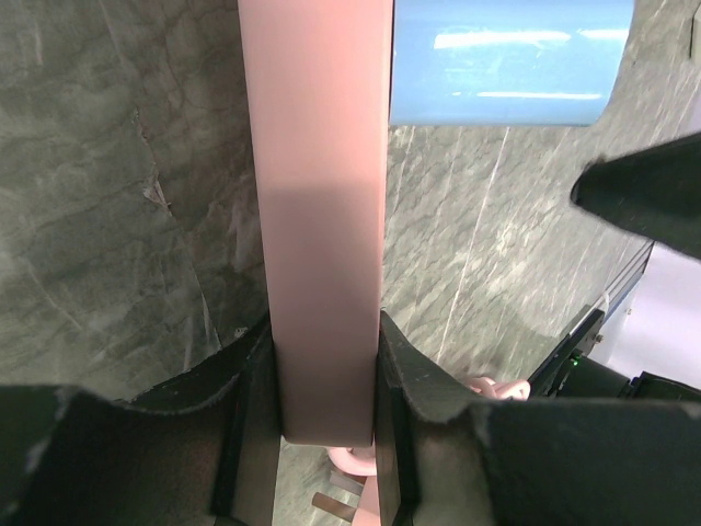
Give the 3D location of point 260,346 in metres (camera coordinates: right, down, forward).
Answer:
(-0.022, 0.020, 0.104)

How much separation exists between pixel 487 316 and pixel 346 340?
0.21 m

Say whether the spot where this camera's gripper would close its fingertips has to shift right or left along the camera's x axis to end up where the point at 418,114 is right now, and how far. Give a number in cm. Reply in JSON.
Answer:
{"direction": "right", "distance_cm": 2.1}

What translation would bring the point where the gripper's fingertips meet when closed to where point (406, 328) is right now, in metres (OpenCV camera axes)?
(0.035, 0.014, 0.070)

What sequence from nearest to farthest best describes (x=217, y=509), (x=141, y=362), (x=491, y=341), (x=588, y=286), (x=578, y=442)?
(x=578, y=442), (x=217, y=509), (x=141, y=362), (x=491, y=341), (x=588, y=286)

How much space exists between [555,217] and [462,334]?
11.5 centimetres

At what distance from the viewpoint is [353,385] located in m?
0.11

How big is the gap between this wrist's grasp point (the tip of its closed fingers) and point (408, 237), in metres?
0.06

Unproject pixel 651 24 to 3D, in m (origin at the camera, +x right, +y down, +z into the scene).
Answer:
(0.210, -0.167, 0.295)

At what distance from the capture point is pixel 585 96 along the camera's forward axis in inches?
3.58

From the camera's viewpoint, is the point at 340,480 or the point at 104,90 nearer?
the point at 104,90

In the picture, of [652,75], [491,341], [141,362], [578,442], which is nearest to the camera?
[578,442]

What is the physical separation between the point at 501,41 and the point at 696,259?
101 mm

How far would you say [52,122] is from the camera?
0.285 ft

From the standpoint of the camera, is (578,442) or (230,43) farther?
(230,43)

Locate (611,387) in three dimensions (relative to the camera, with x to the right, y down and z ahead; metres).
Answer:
(0.273, 0.126, 0.440)

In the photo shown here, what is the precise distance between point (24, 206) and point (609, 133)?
14.24 inches

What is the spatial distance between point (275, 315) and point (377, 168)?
1.68 inches

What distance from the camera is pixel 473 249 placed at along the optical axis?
23.7 centimetres

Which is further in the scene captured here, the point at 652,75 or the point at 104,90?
the point at 652,75

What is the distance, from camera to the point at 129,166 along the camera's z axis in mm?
100

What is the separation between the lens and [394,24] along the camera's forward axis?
3.22 inches

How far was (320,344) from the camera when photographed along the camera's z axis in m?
0.11

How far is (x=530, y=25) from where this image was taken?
8.6 centimetres

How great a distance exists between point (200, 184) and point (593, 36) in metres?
0.10

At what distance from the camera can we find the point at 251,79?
0.261ft

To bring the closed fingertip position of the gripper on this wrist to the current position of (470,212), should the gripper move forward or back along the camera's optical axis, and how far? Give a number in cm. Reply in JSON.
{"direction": "forward", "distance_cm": 6.9}
